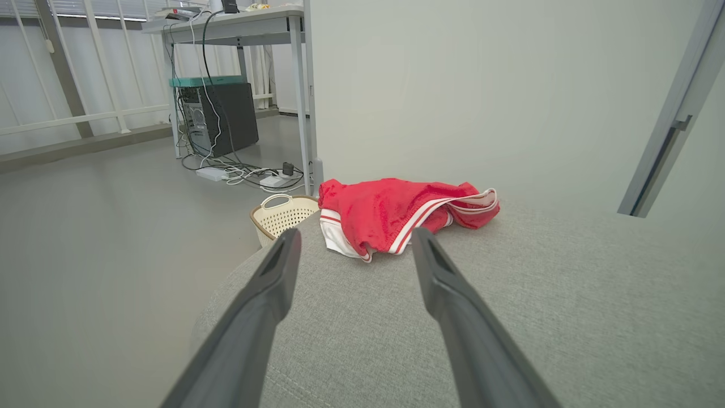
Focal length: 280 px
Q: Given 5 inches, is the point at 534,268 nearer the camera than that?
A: no
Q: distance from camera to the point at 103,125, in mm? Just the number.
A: 2032
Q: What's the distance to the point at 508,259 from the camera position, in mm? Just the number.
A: 312
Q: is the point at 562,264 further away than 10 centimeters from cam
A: yes
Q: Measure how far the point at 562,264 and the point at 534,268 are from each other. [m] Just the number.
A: 0.034
